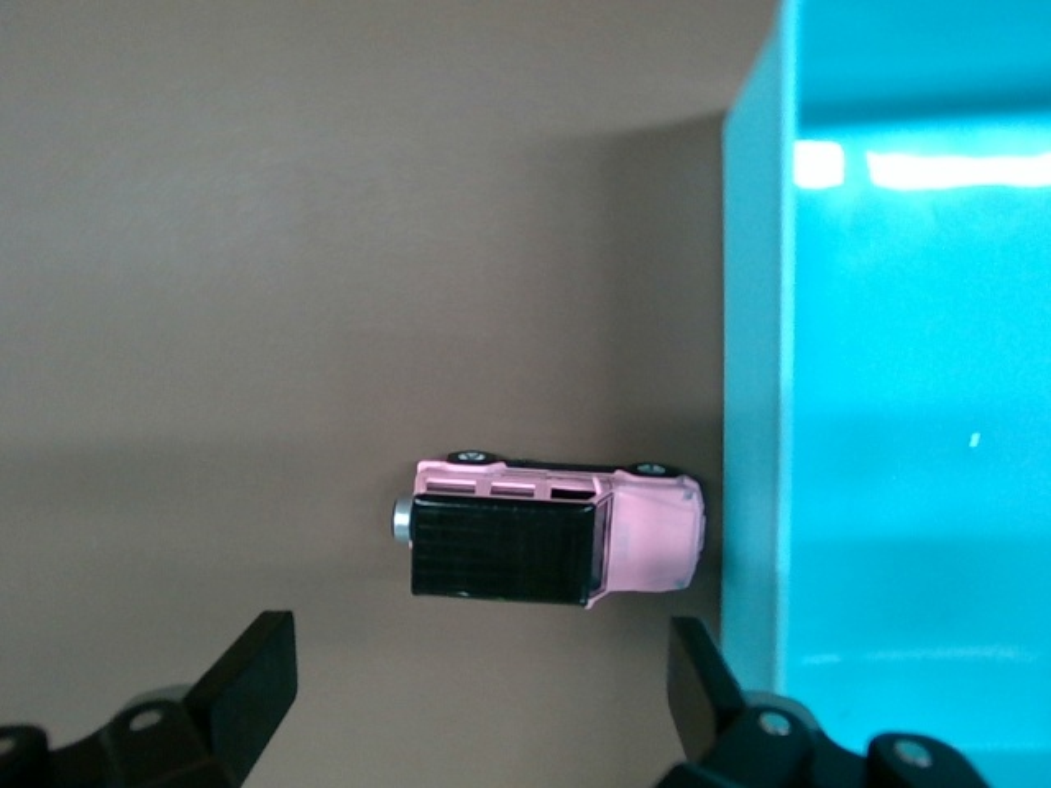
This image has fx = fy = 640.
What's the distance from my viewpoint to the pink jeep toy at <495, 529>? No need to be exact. I'd say 9 inches.
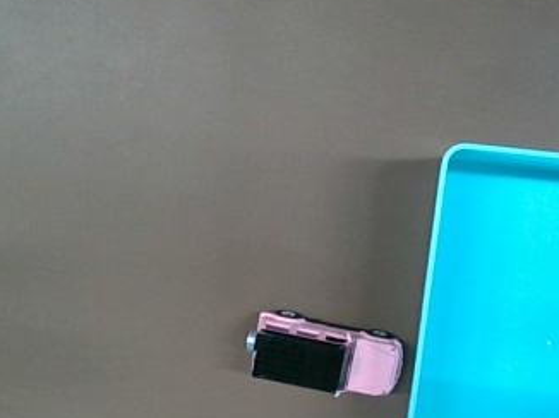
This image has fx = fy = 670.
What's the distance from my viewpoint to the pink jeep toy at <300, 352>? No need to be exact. I'd say 20 inches.
